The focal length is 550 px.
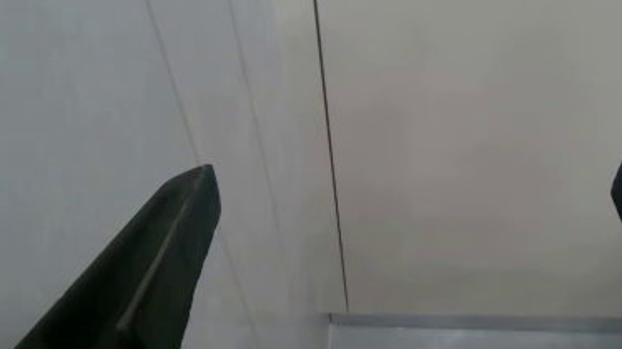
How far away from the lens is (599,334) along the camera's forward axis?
2.449 feet

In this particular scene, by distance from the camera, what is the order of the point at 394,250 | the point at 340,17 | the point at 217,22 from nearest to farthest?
the point at 217,22 → the point at 340,17 → the point at 394,250

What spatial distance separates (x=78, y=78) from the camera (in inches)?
7.99

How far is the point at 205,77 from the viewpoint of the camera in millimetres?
324

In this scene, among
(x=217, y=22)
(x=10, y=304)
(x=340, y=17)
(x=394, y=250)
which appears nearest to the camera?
(x=10, y=304)

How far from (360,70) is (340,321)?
41.7 centimetres

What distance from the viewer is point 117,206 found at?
0.23 m

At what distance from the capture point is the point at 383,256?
2.277ft

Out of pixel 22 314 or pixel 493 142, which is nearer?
pixel 22 314

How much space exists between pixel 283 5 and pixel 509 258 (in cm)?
41.7

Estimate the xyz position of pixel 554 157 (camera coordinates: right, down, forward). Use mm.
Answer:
(263, -19, 556)

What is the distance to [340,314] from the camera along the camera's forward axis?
78.2cm

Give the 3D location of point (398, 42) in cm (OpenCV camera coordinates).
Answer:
(8.2, -12.2, 50.1)

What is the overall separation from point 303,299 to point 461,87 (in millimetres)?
285

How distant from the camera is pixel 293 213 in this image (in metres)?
0.56

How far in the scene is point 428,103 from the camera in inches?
21.25

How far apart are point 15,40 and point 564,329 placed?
0.80m

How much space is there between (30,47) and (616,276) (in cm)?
70.5

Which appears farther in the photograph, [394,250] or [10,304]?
[394,250]

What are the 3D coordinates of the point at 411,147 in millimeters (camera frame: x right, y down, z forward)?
(109, -29, 574)

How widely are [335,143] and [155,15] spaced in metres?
0.34

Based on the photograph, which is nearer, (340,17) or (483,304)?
(340,17)

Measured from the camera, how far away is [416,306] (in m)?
0.76
